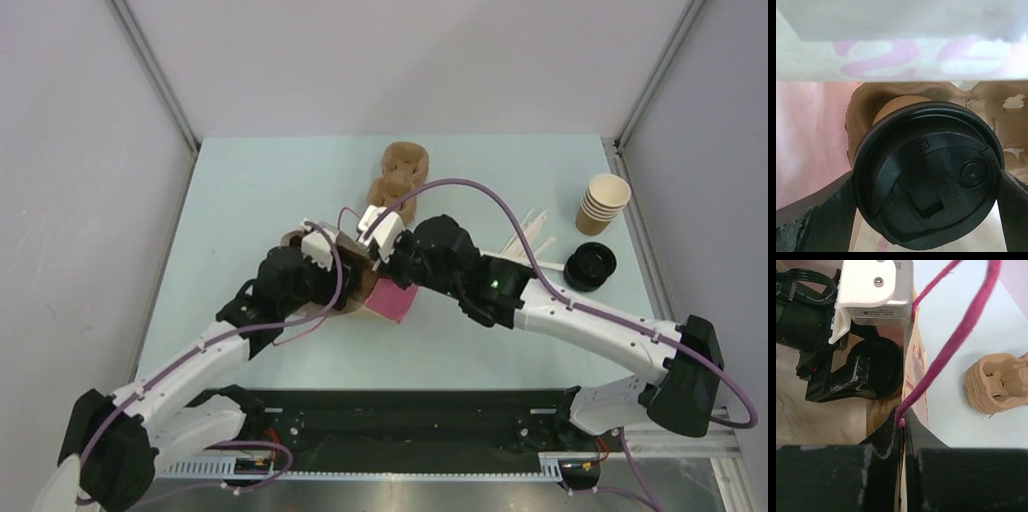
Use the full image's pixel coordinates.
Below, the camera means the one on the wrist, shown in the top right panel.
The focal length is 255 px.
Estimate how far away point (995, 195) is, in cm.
14.7
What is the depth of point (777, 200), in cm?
26.4
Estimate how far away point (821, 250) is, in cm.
8.9
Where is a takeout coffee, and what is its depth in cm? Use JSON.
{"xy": [929, 175], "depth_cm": 13.3}
